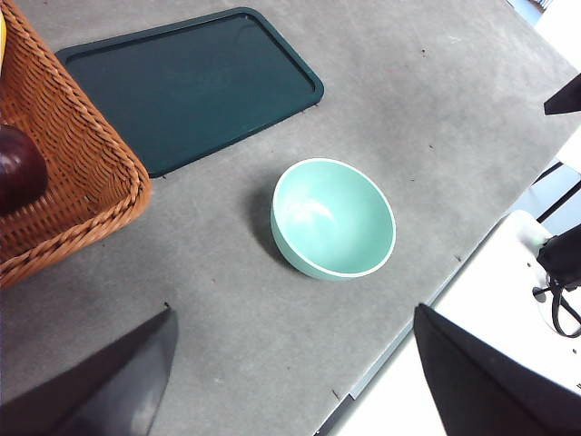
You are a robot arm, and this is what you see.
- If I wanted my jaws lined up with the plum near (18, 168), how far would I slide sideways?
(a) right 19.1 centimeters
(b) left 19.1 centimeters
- b
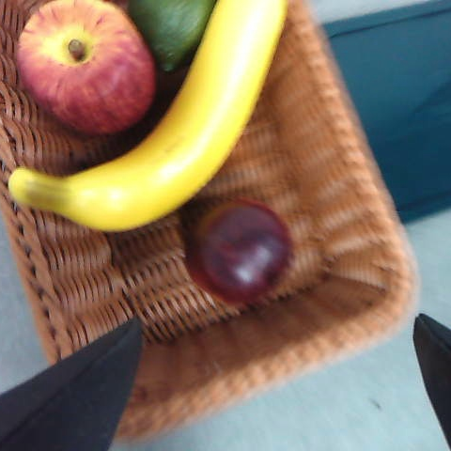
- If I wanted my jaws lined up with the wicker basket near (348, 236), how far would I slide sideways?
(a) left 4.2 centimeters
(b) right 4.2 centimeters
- b
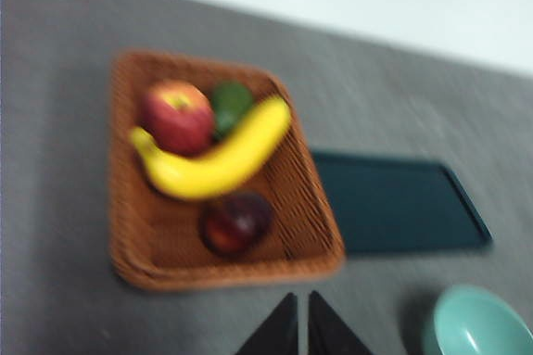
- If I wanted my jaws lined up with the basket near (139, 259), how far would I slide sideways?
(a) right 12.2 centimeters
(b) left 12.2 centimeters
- b
